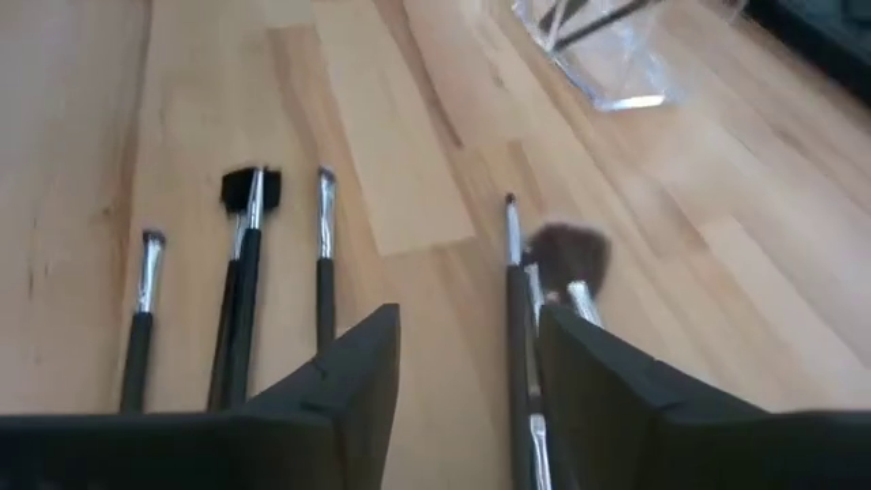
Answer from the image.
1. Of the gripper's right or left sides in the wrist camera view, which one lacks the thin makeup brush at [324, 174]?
Right.
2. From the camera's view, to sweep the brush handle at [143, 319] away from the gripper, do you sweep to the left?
Yes.
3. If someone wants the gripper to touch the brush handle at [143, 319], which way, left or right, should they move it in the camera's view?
Left.
